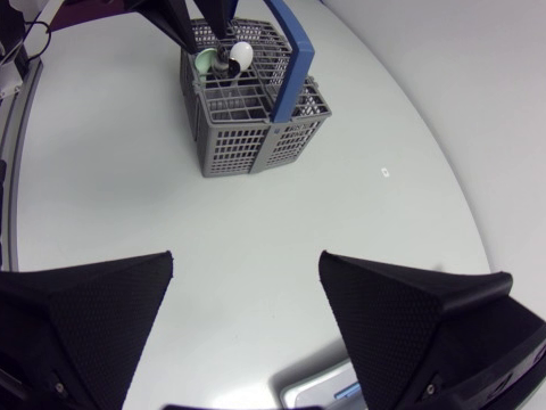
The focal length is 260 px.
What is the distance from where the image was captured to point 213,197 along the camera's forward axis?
0.34m

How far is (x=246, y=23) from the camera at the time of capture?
0.33 meters

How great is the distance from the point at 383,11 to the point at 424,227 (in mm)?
621

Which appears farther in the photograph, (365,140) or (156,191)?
(365,140)

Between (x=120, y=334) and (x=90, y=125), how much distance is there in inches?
15.13

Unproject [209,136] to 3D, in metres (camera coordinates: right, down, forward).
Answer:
(-0.064, -0.070, 0.252)

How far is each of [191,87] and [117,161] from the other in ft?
0.48

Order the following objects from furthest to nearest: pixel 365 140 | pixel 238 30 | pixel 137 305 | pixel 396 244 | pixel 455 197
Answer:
pixel 455 197
pixel 365 140
pixel 396 244
pixel 238 30
pixel 137 305

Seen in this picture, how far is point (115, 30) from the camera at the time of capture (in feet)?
1.34

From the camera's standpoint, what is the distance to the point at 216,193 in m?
0.34

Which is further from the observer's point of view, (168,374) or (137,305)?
(168,374)

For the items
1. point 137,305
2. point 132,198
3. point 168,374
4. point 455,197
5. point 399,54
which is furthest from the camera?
point 399,54

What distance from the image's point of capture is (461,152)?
1.706 ft

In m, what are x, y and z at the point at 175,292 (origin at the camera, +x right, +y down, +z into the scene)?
(-0.112, 0.104, 0.276)

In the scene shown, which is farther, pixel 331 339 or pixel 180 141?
pixel 180 141

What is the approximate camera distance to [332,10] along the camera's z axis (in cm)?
72.9

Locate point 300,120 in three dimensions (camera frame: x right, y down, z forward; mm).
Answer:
(32, -92, 272)

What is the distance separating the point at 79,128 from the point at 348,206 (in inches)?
17.54

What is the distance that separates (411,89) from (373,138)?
29.2 cm

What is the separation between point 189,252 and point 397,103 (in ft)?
1.95

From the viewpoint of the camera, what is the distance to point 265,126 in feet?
0.85

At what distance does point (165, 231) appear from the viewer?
0.30 m

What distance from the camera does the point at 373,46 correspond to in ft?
2.14
